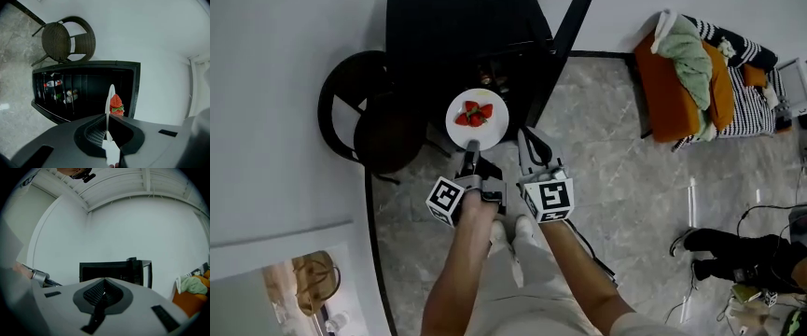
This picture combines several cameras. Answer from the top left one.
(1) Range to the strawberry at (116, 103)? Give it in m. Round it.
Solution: 0.13
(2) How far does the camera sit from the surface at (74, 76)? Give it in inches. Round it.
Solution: 24
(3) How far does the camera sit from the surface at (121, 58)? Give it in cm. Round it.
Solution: 78
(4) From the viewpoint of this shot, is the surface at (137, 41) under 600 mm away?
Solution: no
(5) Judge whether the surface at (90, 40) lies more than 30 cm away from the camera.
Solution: yes
